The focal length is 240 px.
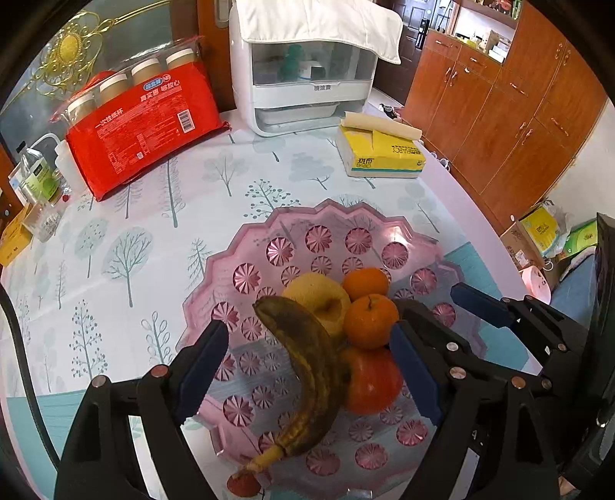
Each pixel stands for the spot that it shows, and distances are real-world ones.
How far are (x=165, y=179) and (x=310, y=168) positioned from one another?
0.813 feet

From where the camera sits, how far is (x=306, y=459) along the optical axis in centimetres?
14.1

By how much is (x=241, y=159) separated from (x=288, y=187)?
0.354 feet

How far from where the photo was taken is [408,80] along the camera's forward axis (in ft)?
6.086

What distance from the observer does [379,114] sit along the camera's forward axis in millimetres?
481

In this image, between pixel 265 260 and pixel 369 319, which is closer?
pixel 369 319

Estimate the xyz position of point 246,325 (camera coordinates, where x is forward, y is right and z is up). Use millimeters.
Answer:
(211, -56, -61)

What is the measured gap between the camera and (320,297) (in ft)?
0.631

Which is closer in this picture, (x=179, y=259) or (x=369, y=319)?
(x=369, y=319)

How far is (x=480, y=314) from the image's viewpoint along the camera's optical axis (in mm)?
138

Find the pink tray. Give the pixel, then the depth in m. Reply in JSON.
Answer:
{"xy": [384, 223], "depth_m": 0.235}

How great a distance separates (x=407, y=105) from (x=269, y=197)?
2082mm

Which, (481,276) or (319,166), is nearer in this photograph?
(481,276)

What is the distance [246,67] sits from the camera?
257mm

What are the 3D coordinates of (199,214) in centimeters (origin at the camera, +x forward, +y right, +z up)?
(30.1, -14.8, 6.4)

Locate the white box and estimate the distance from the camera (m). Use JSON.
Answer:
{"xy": [308, 73], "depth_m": 0.303}

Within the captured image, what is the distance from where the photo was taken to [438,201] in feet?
1.149

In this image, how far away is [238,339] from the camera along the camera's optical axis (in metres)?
0.202

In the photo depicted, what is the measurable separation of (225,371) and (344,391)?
0.327 feet
